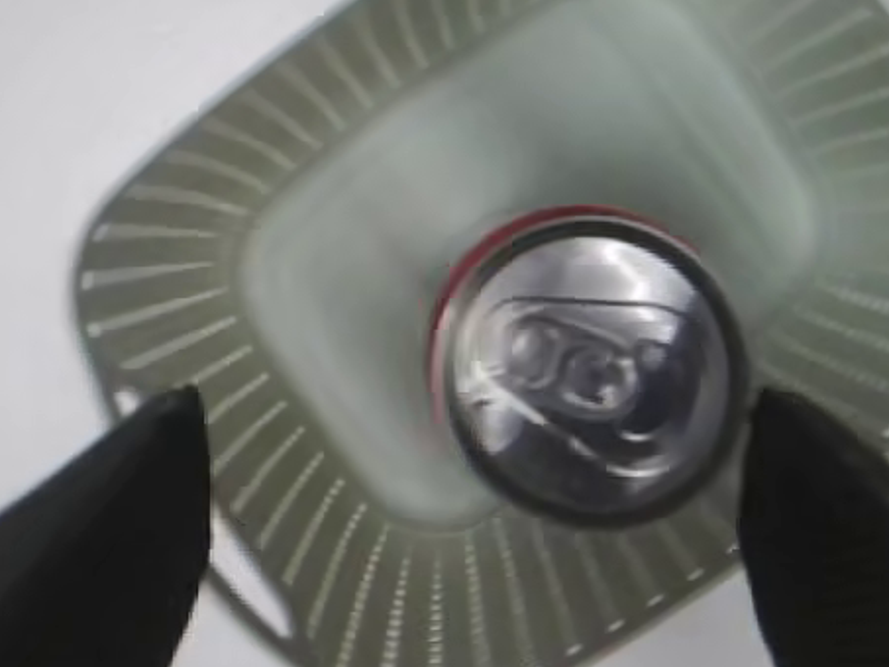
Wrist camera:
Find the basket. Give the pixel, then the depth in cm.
216,257, 29.1 cm

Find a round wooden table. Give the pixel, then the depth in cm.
Round wooden table not found.

